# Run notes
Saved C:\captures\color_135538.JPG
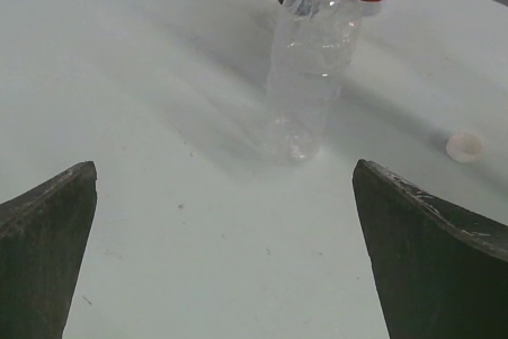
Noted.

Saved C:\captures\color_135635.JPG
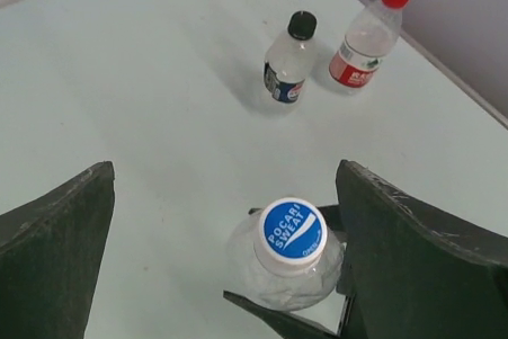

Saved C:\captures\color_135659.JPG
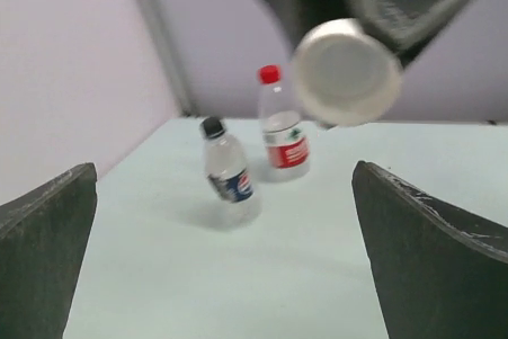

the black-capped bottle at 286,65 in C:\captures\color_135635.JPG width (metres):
0.054
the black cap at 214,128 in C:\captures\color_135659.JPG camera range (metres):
0.586
